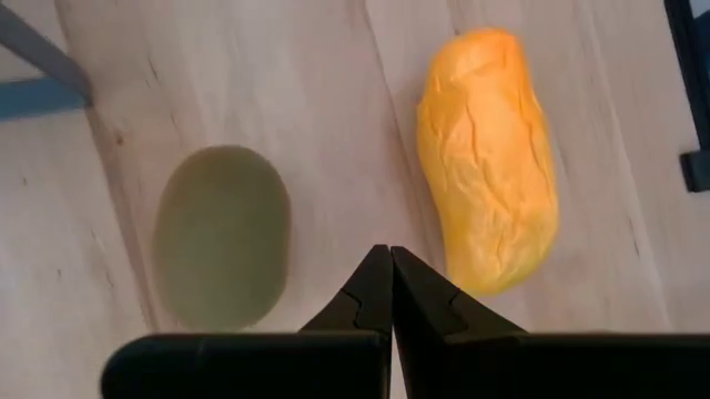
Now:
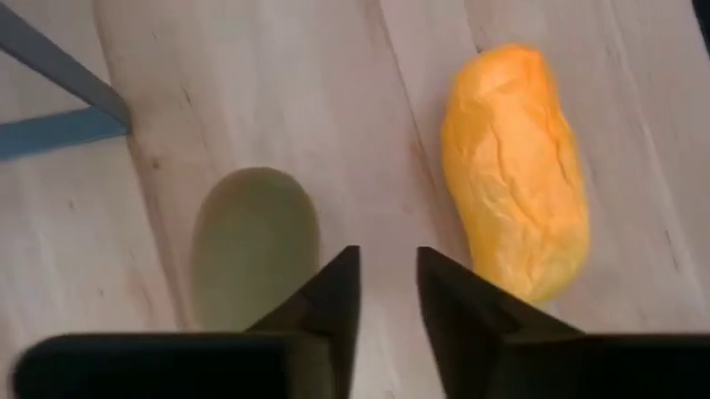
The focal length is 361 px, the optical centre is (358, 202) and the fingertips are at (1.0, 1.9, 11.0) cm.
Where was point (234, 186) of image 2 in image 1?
[203, 164]
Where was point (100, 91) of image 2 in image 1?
[59, 62]
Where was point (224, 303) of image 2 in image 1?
[192, 284]
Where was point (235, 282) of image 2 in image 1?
[201, 260]
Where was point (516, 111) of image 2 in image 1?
[491, 93]
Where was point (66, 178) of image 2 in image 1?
[18, 152]
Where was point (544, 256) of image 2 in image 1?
[513, 240]
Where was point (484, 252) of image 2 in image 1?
[455, 234]
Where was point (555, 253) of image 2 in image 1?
[524, 237]
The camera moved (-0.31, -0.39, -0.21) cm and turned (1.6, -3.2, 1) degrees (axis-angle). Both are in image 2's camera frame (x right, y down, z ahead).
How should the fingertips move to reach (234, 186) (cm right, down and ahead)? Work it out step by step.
Same point in image 1: (203, 164)
Lens distortion: small
Corrected for the turn = (203, 164) rotated by (-1.6, 3.2, -1) degrees = (226, 177)
Shift in y = 177 - 186 = -9 px, too small to triangulate
Depth ≈ 13.5 cm
Right of the camera = (x - centre x) × depth / focal length = (234 - 358) × 13.5 / 361 = -4.6 cm
Down from the camera = (y - centre y) × depth / focal length = (186 - 202) × 13.5 / 361 = -0.6 cm
From the fingertips = (right, down, depth) - fingertips = (-4.6, -0.6, 13.5) - (1.0, 1.9, 11.0) = (-5.6, -2.5, 2.5) cm
Would the fingertips close on that exact spot? no
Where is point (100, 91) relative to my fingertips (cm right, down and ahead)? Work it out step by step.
Same point in image 1: (59, 62)
Lens distortion: small
Corrected for the turn = (59, 62) rotated by (-1.6, 3.2, -1) degrees = (92, 84)
Shift in x = 92 - 100 = -8 px, too small to triangulate
Depth ≈ 13.9 cm
Right of the camera ≈ -10.1 cm
Down from the camera ≈ -4.4 cm
From the fingertips = (right, down, depth) - fingertips = (-10.1, -4.4, 13.9) - (1.0, 1.9, 11.0) = (-11.1, -6.3, 2.9) cm
Would the fingertips close on that exact spot? no
